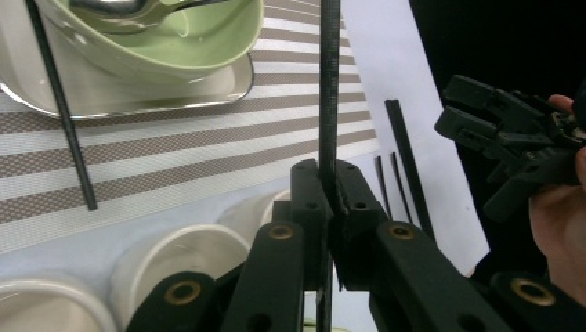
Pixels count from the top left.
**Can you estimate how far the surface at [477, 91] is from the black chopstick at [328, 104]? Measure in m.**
0.279

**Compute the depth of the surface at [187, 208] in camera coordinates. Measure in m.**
0.204

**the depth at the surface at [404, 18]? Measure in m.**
0.461

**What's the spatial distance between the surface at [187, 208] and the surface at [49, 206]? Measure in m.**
0.074

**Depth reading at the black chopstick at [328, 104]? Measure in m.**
0.089

